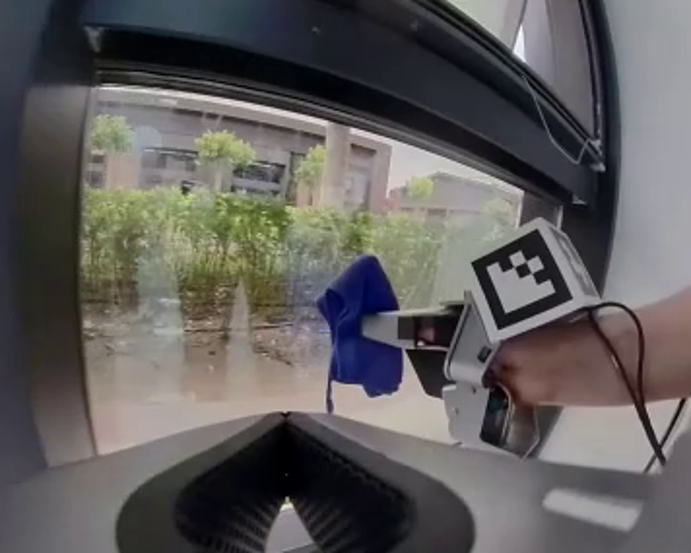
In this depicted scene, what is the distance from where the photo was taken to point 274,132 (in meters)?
0.318

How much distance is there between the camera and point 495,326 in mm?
183

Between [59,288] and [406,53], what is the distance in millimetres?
369

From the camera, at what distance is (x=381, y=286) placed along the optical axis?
0.294m

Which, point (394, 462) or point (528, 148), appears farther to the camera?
point (528, 148)

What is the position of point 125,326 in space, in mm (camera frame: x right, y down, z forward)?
(-255, 61, 281)

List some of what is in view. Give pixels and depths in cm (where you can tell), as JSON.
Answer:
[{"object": "cloth", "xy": [356, 323], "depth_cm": 29.3}, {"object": "pane", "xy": [216, 305]}]

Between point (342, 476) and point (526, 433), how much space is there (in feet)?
0.695

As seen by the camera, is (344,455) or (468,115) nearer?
(344,455)

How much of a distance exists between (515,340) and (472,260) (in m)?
0.061

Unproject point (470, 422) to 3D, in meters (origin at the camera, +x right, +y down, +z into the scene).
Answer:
(0.098, 0.110, 0.209)

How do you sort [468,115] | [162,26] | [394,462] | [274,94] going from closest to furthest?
[394,462] → [162,26] → [274,94] → [468,115]

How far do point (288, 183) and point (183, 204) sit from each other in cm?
13.3

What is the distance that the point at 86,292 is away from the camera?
0.215 meters

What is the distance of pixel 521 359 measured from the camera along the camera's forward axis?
19.2 cm

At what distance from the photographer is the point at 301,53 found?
19.4 cm

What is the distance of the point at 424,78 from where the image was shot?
258mm

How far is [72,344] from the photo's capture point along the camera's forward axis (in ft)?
0.613
